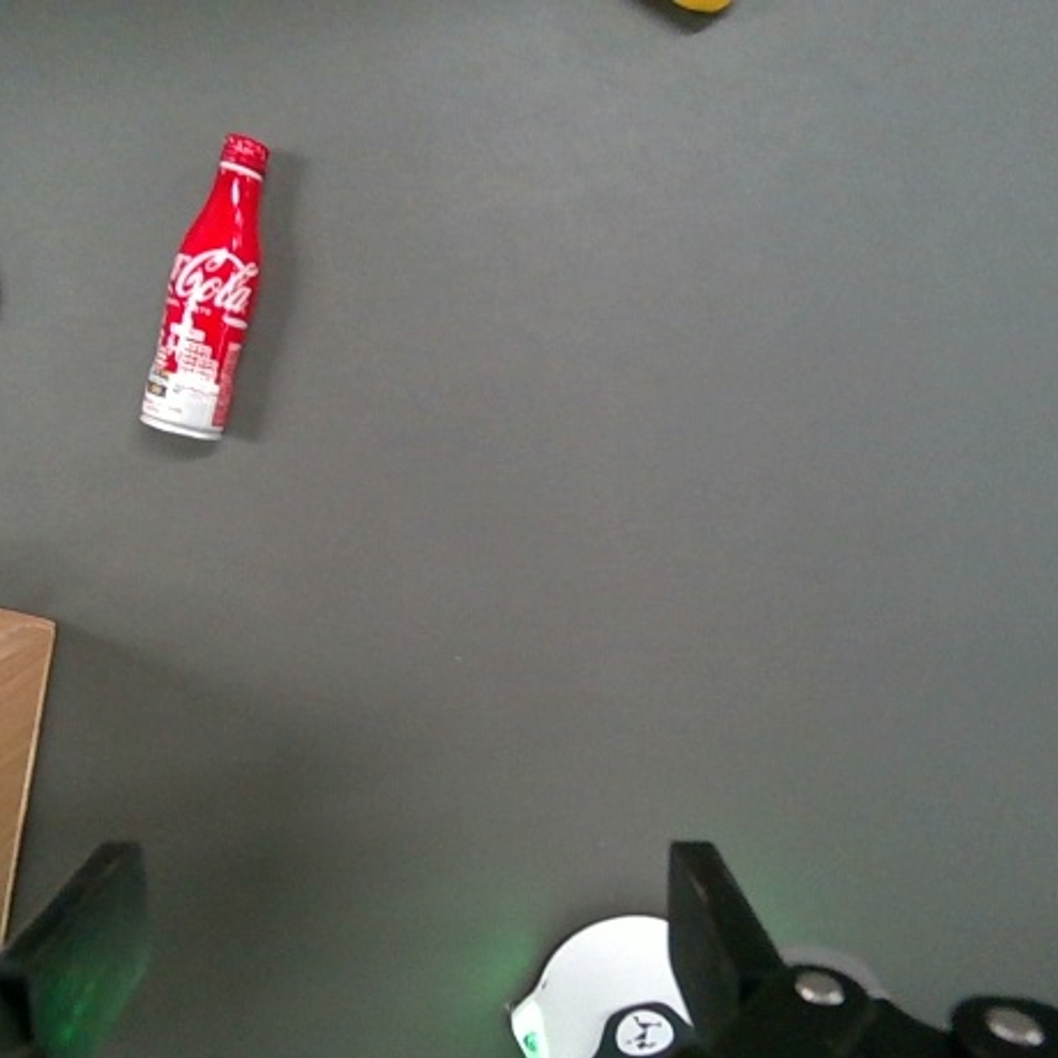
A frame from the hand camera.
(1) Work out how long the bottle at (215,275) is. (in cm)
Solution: roughly 18.8 cm
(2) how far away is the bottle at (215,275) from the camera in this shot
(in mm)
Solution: roughly 545 mm
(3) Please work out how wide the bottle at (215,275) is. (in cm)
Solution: roughly 5.2 cm
